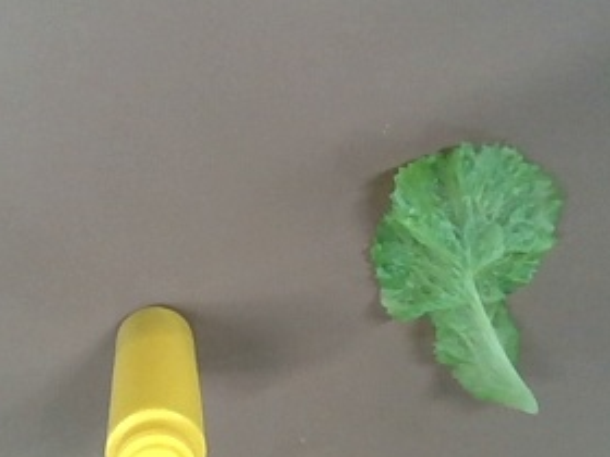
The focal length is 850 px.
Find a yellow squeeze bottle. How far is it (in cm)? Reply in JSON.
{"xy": [155, 445], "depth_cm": 38.4}
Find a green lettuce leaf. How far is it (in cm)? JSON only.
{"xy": [467, 231], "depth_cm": 49.8}
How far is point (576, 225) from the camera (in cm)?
52.4
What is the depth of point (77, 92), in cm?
48.7
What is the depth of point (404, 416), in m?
0.553
